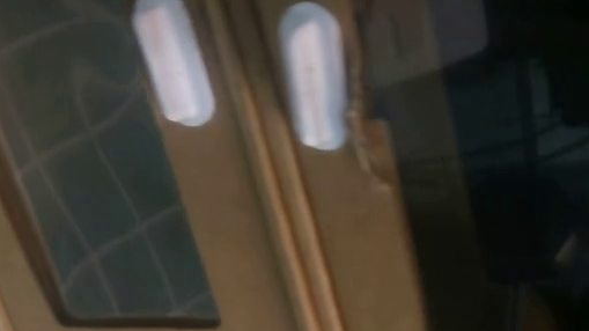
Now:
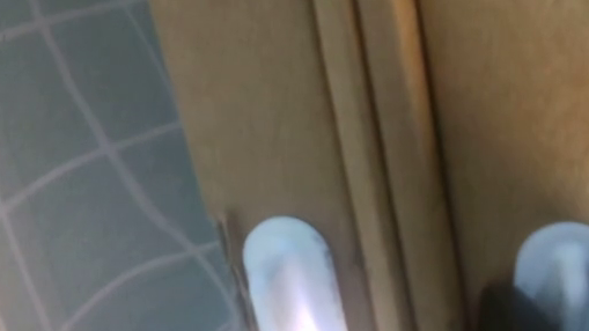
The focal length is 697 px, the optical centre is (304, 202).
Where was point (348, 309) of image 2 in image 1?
[203, 42]
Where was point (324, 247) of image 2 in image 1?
[182, 2]
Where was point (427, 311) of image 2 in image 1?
[245, 35]
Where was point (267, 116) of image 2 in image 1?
out of view
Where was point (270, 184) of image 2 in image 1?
out of view
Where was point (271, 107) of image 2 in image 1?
out of view
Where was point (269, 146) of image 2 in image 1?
out of view
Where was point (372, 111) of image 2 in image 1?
out of view
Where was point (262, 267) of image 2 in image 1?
[148, 14]
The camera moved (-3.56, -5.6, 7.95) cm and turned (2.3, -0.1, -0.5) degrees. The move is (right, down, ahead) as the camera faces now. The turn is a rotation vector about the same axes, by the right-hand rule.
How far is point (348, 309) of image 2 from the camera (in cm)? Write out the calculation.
Same point in image 1: (203, 42)
Lens distortion: small
Without the rotation = (203, 42) rotated by (-2.3, 0.1, 0.5) degrees = (206, 70)
Parallax in y = 70 − 309 = -239 px
Pixels from centre = 70 − 202 = -132 px
Depth = (focal length × move down − pixels from centre × move ahead) / parallax = (697 × (-5.6) − (-132) × 7.95) / (-239) = (-3903.2 − (-1049.4)) / (-239) = -2853.8 / (-239) = 11.9 cm
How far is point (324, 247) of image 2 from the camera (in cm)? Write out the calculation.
Same point in image 1: (182, 2)
Lens distortion: small
Without the rotation = (182, 2) rotated by (-2.3, 0.1, 0.5) degrees = (186, 31)
Parallax in y = 31 − 247 = -216 px
Pixels from centre = 31 − 202 = -171 px
Depth = (focal length × move down − pixels from centre × move ahead) / parallax = (697 × (-5.6) − (-171) × 7.95) / (-216) = (-3903.2 − (-1359.45)) / (-216) = -2543.75 / (-216) = 11.8 cm
